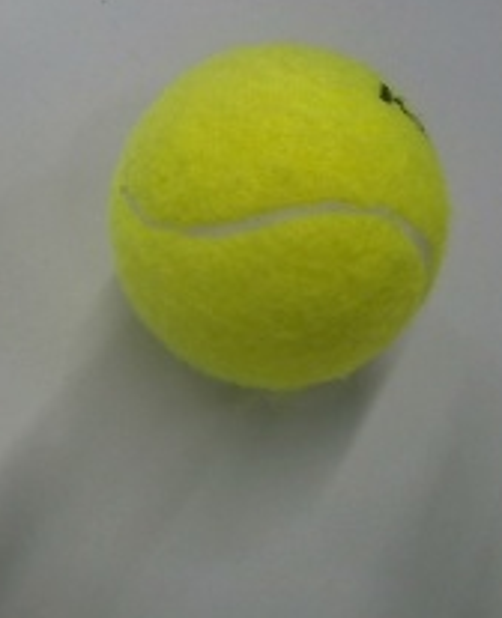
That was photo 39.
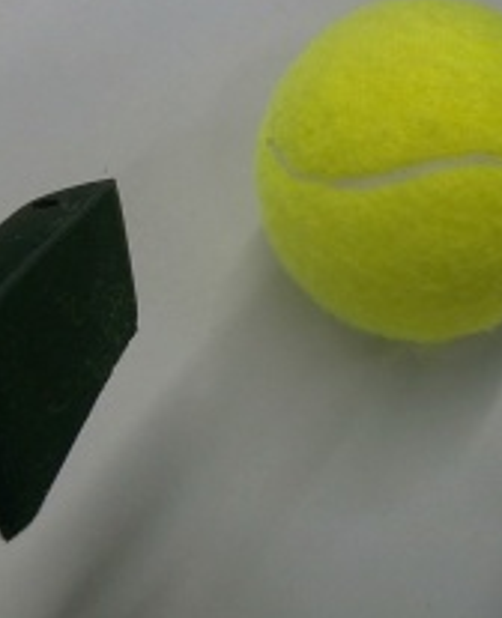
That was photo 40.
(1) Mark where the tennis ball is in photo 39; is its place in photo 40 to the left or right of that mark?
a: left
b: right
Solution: b
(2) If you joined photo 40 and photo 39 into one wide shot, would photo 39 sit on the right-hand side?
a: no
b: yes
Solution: b
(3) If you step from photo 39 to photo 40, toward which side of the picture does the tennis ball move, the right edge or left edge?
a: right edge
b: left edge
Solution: a
